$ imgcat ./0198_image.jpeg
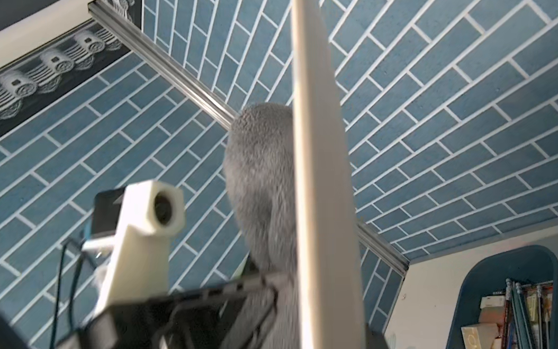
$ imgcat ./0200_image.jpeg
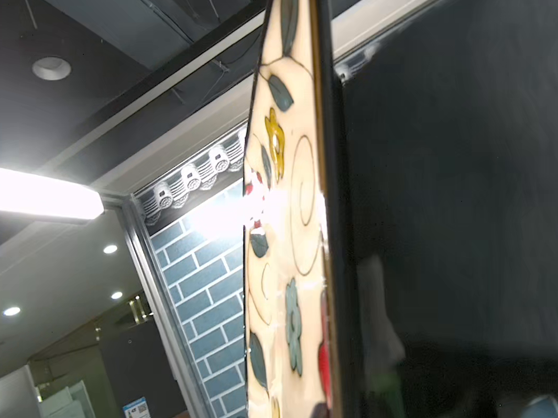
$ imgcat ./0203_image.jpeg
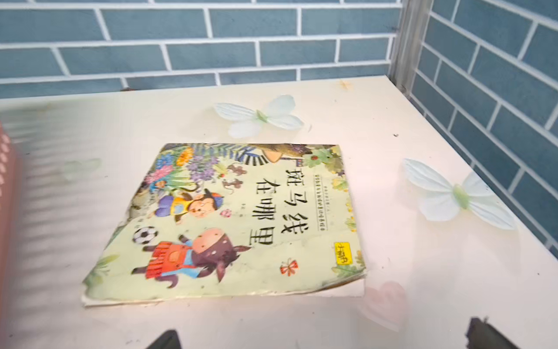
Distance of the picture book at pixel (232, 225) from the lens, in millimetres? 245
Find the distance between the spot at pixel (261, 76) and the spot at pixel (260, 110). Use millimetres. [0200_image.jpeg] 13
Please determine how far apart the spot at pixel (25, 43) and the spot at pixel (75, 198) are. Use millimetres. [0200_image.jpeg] 1792
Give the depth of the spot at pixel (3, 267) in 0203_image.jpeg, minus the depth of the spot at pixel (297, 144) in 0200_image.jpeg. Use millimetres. 124
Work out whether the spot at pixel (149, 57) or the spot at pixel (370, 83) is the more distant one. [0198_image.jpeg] spot at pixel (149, 57)
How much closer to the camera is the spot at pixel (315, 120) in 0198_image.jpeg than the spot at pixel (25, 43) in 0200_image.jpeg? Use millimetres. 1989
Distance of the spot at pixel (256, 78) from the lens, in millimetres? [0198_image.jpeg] 746
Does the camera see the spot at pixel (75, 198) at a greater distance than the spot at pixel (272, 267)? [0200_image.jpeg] Yes
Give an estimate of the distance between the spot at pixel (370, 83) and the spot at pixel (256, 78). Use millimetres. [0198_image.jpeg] 261
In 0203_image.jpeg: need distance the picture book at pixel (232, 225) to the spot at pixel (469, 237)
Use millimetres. 201
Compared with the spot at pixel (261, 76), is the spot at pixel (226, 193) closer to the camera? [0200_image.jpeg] No
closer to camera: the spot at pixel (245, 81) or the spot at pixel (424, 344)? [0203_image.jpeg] spot at pixel (424, 344)
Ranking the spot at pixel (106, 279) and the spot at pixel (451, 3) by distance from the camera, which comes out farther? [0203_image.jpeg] spot at pixel (451, 3)
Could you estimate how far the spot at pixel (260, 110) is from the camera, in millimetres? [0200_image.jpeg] 155
